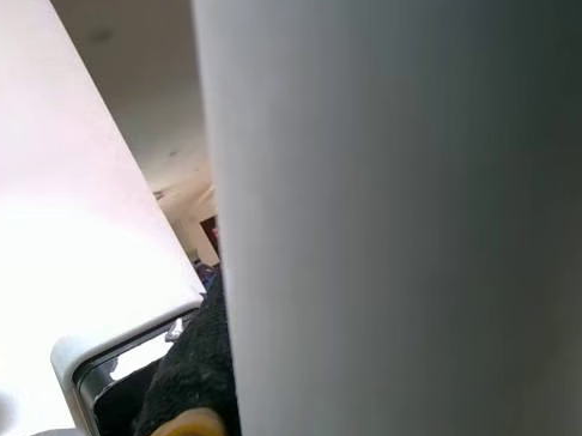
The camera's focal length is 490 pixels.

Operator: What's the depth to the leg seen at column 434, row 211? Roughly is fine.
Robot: 49 mm.
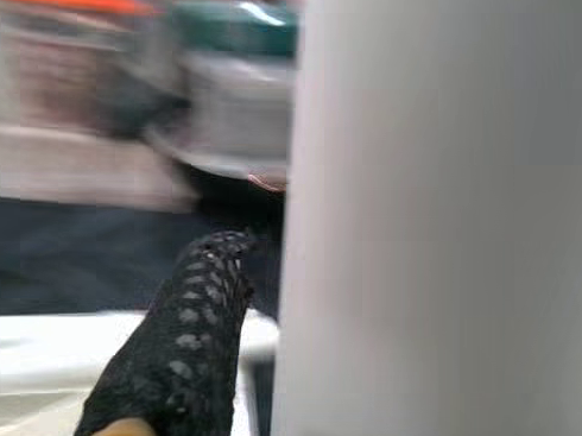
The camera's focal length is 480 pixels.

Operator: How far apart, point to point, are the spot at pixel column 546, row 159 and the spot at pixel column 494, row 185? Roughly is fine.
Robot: 4 mm.
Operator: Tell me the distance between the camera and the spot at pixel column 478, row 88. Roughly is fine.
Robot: 36 mm.
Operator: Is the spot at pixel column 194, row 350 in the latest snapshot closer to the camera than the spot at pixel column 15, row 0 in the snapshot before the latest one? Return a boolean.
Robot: True
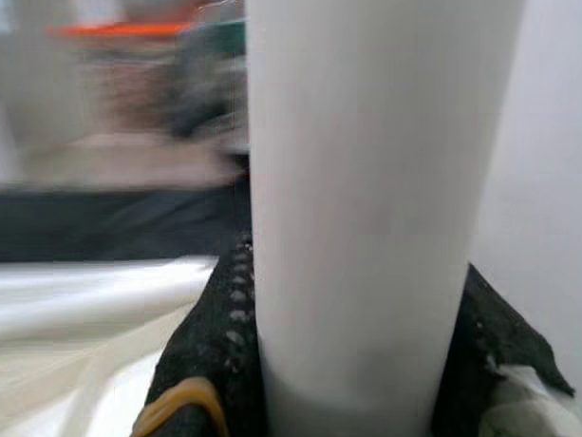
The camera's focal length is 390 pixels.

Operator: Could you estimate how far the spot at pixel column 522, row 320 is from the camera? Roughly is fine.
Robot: 61 mm.
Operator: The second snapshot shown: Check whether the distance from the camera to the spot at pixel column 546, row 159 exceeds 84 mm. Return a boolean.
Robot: False
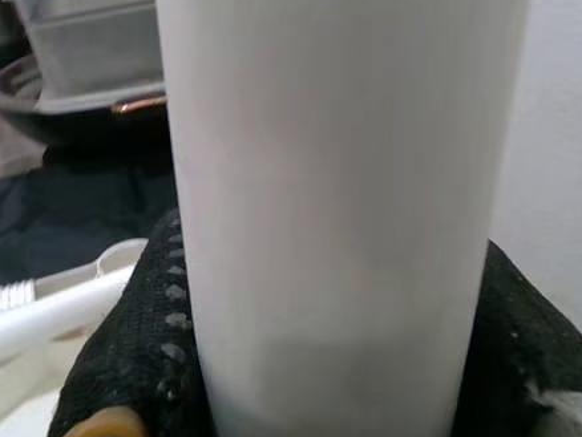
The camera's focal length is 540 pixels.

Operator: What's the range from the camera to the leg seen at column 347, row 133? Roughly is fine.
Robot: 55 mm.
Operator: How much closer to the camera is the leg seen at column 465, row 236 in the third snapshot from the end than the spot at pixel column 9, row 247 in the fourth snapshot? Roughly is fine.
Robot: 475 mm.
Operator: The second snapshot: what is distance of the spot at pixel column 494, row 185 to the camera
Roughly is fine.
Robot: 38 mm.
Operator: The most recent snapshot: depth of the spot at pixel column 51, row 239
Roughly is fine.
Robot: 522 mm.
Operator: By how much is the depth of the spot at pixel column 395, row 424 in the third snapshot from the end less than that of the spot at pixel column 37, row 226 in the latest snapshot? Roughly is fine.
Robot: 496 mm.
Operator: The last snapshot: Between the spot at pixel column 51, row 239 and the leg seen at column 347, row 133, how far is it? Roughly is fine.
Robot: 529 mm.
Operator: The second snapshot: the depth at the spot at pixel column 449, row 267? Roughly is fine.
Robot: 40 mm.
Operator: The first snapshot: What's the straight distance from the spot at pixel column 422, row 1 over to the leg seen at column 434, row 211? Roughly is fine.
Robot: 20 mm.
